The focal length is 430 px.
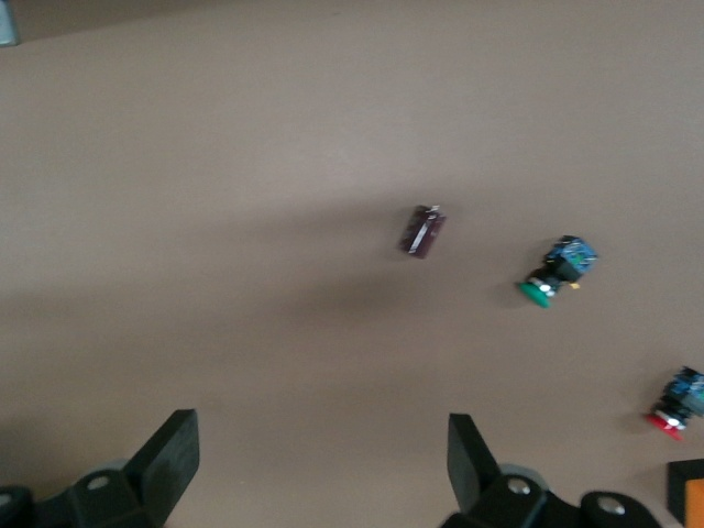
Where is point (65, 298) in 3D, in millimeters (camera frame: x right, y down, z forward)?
(-334, 38, 487)

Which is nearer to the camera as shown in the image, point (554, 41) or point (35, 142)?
point (554, 41)

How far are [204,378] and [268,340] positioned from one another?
93 millimetres

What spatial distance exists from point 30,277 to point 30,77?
217mm

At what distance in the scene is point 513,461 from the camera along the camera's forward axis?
520 mm

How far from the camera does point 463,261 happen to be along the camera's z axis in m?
0.471

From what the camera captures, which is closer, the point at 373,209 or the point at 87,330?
the point at 373,209

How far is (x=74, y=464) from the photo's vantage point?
1.736ft

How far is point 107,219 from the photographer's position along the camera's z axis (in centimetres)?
46.8

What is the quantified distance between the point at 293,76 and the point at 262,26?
2.22 inches

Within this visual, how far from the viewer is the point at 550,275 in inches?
17.76

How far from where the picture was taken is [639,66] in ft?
1.407

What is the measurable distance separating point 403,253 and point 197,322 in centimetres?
24.8

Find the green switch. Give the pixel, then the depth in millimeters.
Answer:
[556,270], 448 millimeters

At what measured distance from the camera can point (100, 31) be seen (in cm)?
43.0

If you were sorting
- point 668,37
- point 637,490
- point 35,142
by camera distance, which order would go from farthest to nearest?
point 637,490, point 35,142, point 668,37

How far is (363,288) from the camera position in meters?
0.478

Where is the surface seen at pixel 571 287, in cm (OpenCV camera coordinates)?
(24.3, 2.5, 47.6)

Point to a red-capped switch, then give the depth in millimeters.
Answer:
(673, 405), 484 millimeters
